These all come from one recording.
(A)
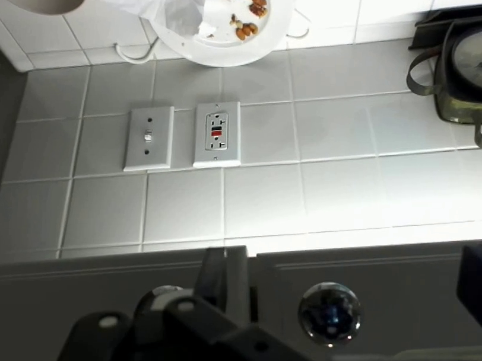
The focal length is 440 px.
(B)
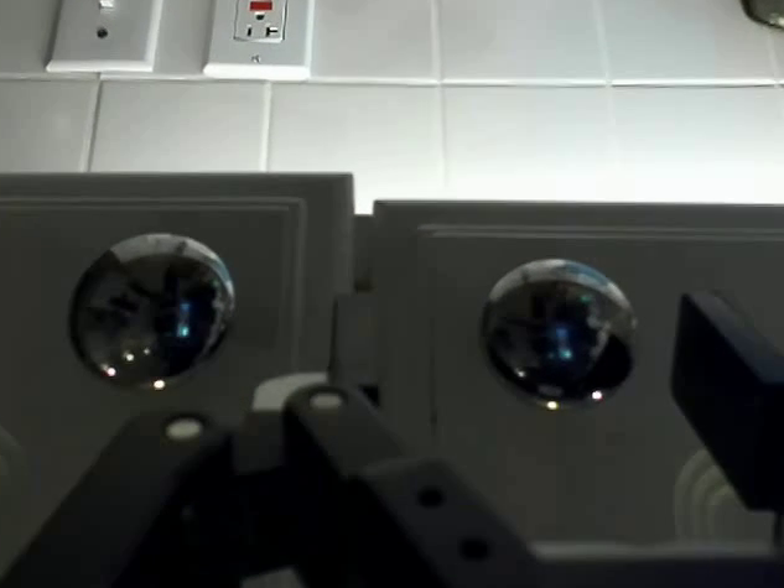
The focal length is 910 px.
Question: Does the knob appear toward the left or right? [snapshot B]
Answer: left

